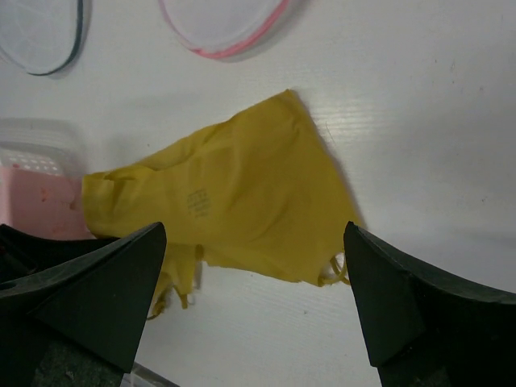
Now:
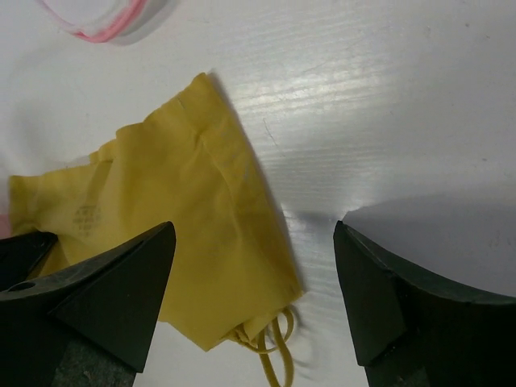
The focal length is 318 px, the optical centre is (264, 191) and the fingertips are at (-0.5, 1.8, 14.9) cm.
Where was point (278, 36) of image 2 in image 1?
[344, 73]
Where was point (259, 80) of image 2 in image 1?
[326, 97]
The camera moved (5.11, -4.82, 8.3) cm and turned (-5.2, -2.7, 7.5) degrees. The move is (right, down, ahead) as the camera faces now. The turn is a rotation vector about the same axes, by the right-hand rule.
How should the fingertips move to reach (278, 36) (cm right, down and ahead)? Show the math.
In image 1: (344, 73)
Lens distortion: small
Without the rotation = (344, 73) rotated by (5.2, 2.7, -7.5) degrees = (345, 26)
Shift in x = 345 - 278 = 67 px
Pixels from centre = 345 - 264 = 81 px
Depth = (focal length × move right - pixels from centre × move ahead) / shift = (318 × 5.11 - 81 × 8.3) / 67 = (1624.98 - 672.3) / 67 = 952.68 / 67 = 14.2 cm
Right of the camera = (x - centre x) × depth / focal length = (278 - 264) × 14.2 / 318 = 0.6 cm
Down from the camera = (y - centre y) × depth / focal length = (36 - 191) × 14.2 / 318 = -6.9 cm
Offset = (right, down, depth) - fingertips = (0.6, -6.9, 14.2) - (-0.5, 1.8, 14.9) = (1.1, -8.7, -0.7) cm
Would closing now pinch that exact spot? no
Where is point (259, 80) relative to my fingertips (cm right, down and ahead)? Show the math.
In image 1: (326, 97)
Lens distortion: small
Without the rotation = (326, 97) rotated by (5.2, 2.7, -7.5) degrees = (329, 55)
Shift in x = 329 - 259 = 70 px
Pixels from centre = 329 - 264 = 65 px
Depth = (focal length × move right - pixels from centre × move ahead) / shift = (318 × 5.11 - 65 × 8.3) / 70 = (1624.98 - 539.5) / 70 = 1085.48 / 70 = 15.5 cm
Right of the camera = (x - centre x) × depth / focal length = (259 - 264) × 15.5 / 318 = -0.2 cm
Down from the camera = (y - centre y) × depth / focal length = (80 - 191) × 15.5 / 318 = -5.4 cm
Offset = (right, down, depth) - fingertips = (-0.2, -5.4, 15.5) - (-0.5, 1.8, 14.9) = (0.3, -7.2, 0.6) cm
Would closing now pinch that exact spot? no
